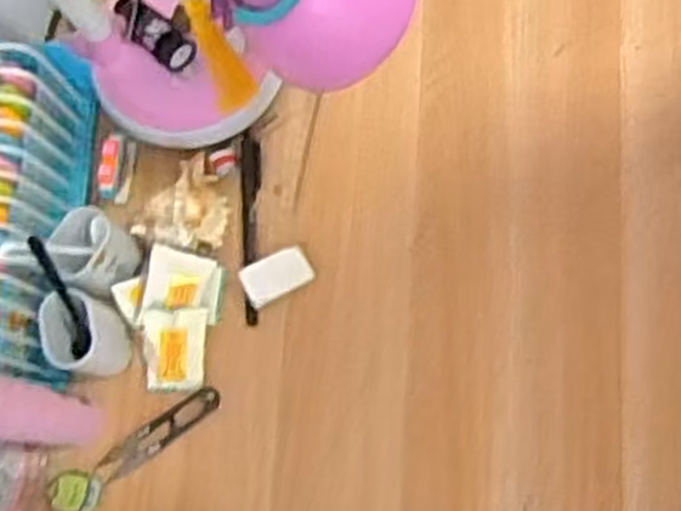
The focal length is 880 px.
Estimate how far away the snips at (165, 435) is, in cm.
61.2
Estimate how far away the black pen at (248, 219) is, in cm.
63.4
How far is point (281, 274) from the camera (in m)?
0.619
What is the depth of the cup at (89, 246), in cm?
60.7
